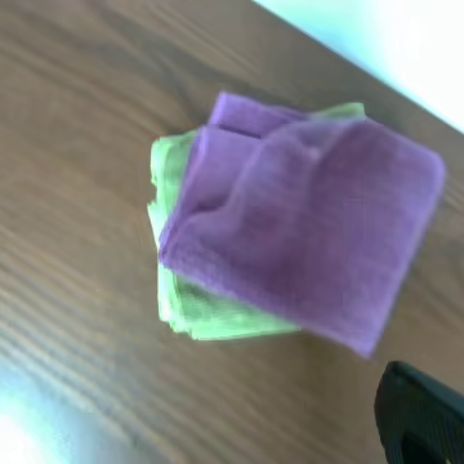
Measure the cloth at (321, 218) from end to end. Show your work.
Physical size ≈ 14.2 cm
Endpoints: (189, 163), (411, 256)
Apparent size = √((411 − 189)² + (256 − 163)²) = 241 px
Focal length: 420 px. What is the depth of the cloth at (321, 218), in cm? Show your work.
Depth = focal length × physical size / apparent size = 420 × 14.2 / 241 = 24.7 cm
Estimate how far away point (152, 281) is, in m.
0.308
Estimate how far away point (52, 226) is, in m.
0.307
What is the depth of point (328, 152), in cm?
24.5
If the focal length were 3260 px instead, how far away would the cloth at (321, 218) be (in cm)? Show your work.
Depth = focal length × physical size / apparent size = 3260 × 14.2 / 241 = 192.1 cm
